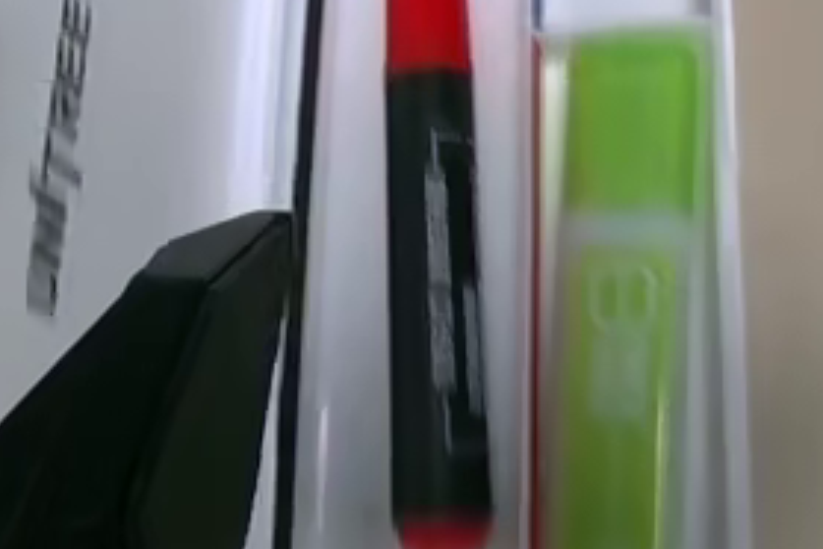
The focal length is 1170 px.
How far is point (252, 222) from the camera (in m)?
0.117
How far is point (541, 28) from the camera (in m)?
0.239
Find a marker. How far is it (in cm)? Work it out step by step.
Pixel: (432, 287)
Edge pixels: (390, 247), (475, 245)
Apparent span = sqrt((475 - 390)^2 + (247 - 245)^2) = 85 px
True span: about 1.6 cm
Distance from the camera = focal length * true span / apparent span = 1170 * 1.6 / 85 = 22.0 cm
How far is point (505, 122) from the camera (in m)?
0.235
